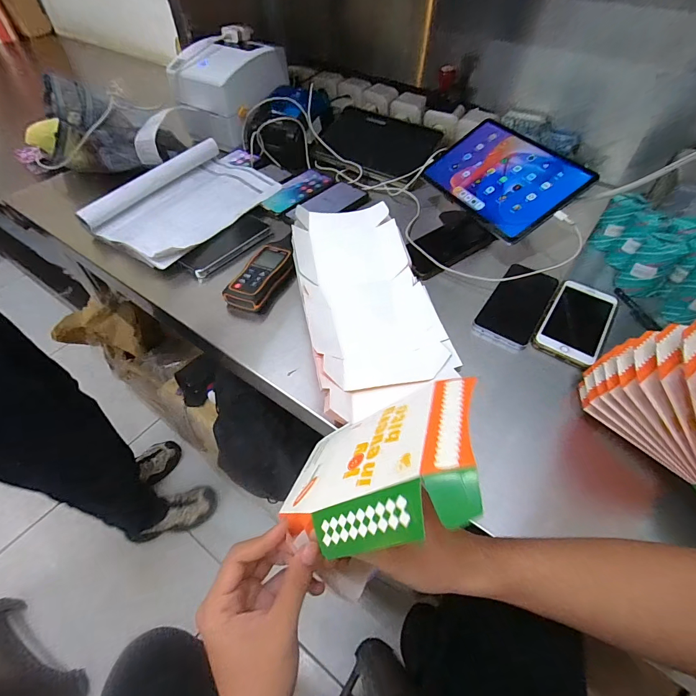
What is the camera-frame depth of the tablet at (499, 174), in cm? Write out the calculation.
Opposite edges: (422, 172), (598, 179)
Physical size parallel to the image plane ≈ 29.8 cm
Apparent size = √((598 − 422)² + (179 − 172)²) = 176 px
Focal length ≈ 360 px
Depth = focal length × physical size ÷ apparent size = 360 × 29.8 ÷ 176 = 61.0 cm
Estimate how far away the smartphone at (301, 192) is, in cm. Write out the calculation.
Opposite edges: (265, 210), (325, 174)
Physical size parallel to the image plane ≈ 14.0 cm
Apparent size = √((325 − 265)² + (210 − 174)²) = 70 px
Depth = focal length × physical size ÷ apparent size = 360 × 14.0 ÷ 70 = 72.0 cm
